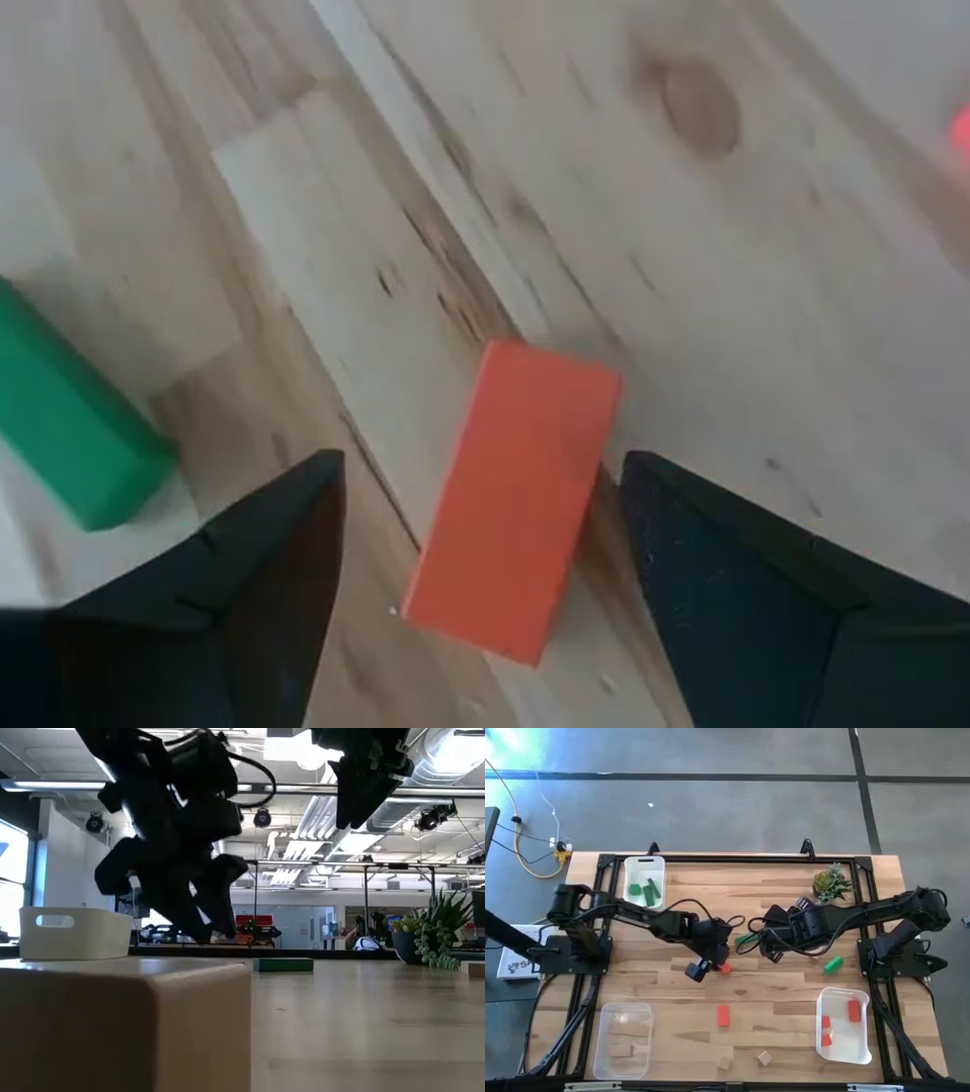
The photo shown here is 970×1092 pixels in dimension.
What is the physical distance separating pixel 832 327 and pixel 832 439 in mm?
25

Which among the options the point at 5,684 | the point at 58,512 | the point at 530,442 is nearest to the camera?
the point at 5,684

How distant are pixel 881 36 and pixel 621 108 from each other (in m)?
0.063

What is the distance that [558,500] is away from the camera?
13.3 centimetres

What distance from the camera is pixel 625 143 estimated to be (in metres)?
0.163

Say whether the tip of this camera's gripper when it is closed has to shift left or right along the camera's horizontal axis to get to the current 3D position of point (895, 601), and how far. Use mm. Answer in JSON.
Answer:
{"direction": "right", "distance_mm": 37}

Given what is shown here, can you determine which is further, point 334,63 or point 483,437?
point 334,63

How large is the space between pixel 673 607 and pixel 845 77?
0.137 meters

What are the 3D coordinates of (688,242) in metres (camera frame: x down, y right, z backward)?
(-0.028, 0.047, -0.157)

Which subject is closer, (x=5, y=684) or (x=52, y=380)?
(x=5, y=684)

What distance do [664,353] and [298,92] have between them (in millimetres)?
117

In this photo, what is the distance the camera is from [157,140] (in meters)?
0.175

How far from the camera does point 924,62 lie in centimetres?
16.1

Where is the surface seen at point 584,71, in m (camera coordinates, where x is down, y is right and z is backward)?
(-0.074, 0.025, -0.168)

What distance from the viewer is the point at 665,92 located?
0.541ft

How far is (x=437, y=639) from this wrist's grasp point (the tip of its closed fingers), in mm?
54

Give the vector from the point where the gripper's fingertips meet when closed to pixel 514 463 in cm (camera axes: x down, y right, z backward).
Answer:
(0.0, 0.4, -2.5)

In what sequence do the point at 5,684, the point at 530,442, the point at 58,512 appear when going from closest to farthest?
the point at 5,684
the point at 530,442
the point at 58,512

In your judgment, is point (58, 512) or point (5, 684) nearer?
point (5, 684)

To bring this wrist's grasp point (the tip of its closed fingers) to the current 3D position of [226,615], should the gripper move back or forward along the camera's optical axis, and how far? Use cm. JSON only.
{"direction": "back", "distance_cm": 5.4}

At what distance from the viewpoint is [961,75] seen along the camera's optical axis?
0.159m

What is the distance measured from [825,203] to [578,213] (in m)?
0.056

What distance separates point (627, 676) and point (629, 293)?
84mm

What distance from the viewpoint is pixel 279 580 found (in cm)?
6.8

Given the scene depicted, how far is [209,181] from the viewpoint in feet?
0.560

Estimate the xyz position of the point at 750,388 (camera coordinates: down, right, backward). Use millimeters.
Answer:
(6, 58, -149)

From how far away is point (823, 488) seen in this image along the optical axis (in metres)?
0.144
